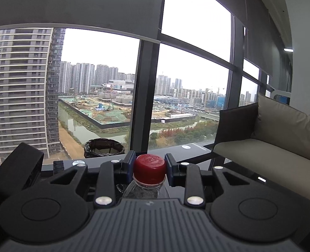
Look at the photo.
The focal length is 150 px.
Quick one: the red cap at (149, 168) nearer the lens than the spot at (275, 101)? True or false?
True

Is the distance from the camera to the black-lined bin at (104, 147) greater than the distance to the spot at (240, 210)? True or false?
True

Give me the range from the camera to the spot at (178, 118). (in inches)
66.1 inches

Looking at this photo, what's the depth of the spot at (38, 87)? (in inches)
33.7 inches

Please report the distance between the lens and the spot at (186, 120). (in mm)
1764 millimetres

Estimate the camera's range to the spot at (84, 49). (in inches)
37.9 inches

